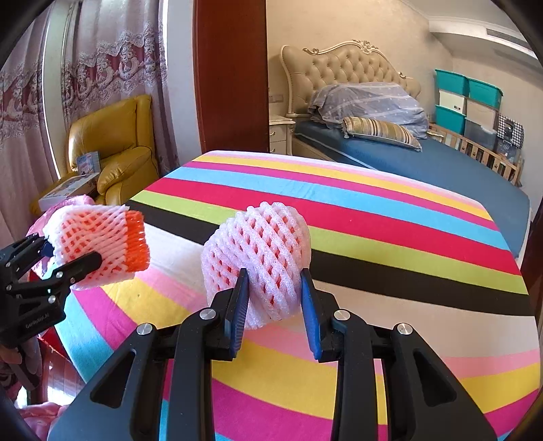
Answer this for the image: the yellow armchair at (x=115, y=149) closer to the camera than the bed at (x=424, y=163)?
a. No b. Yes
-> a. No
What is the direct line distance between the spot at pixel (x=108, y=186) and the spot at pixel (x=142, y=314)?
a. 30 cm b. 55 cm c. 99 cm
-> c. 99 cm
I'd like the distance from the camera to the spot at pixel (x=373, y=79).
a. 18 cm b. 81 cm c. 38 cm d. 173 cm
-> d. 173 cm
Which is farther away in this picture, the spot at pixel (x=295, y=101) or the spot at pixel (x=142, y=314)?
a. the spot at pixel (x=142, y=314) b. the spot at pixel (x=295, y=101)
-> b. the spot at pixel (x=295, y=101)
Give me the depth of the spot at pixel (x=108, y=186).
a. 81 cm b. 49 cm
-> a. 81 cm
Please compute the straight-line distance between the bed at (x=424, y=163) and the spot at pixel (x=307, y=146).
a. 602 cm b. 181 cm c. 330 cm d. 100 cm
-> d. 100 cm
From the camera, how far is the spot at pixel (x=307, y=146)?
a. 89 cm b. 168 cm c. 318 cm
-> b. 168 cm
